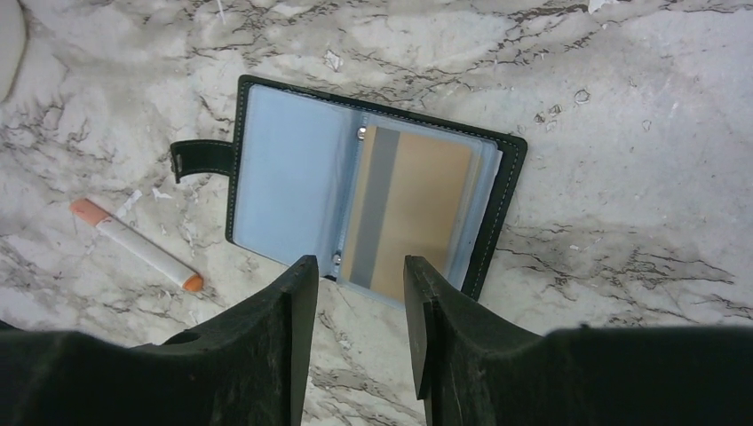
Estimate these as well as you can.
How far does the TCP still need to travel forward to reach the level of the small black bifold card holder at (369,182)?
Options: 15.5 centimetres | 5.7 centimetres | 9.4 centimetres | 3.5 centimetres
5.7 centimetres

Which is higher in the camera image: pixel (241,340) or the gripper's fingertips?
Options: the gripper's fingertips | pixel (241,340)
the gripper's fingertips

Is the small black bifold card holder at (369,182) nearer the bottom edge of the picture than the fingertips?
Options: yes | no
no

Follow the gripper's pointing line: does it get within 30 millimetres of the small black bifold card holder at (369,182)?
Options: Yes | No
Yes

